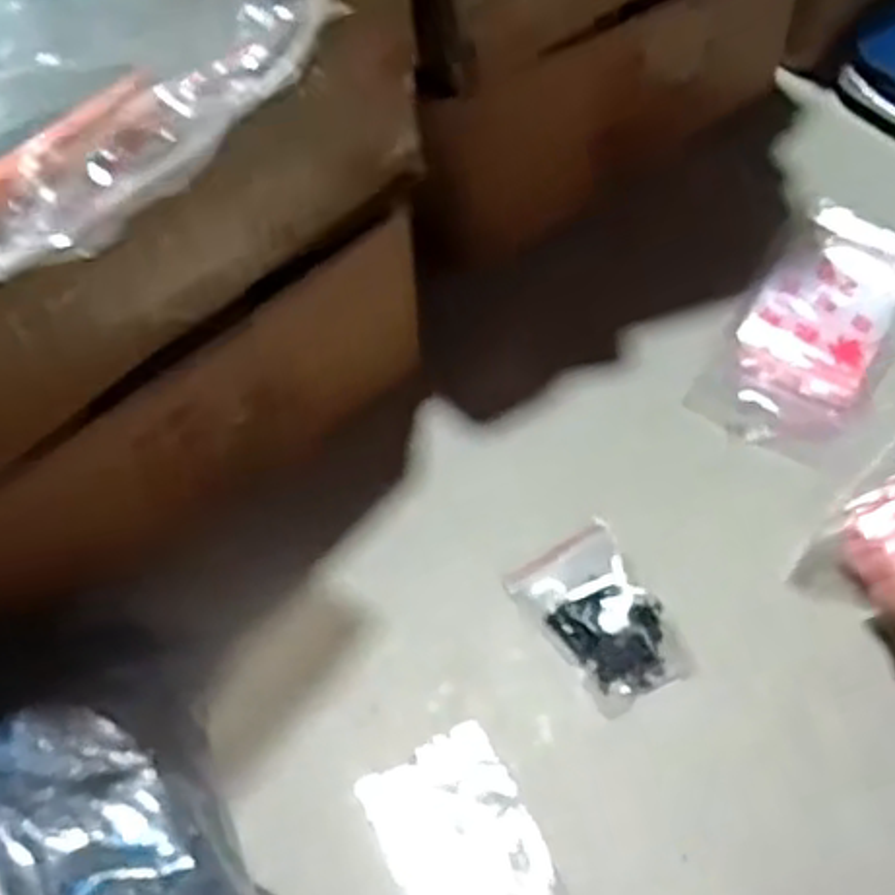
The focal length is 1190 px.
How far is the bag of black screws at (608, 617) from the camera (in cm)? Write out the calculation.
Edges: (549, 550), (650, 693)
True span ≈ 8.1 cm
Apparent span = sqrt((650 - 549)^2 + (693 - 550)^2) = 175 px
Depth = focal length * true span / apparent span = 1190 * 8.1 / 175 = 55.1 cm
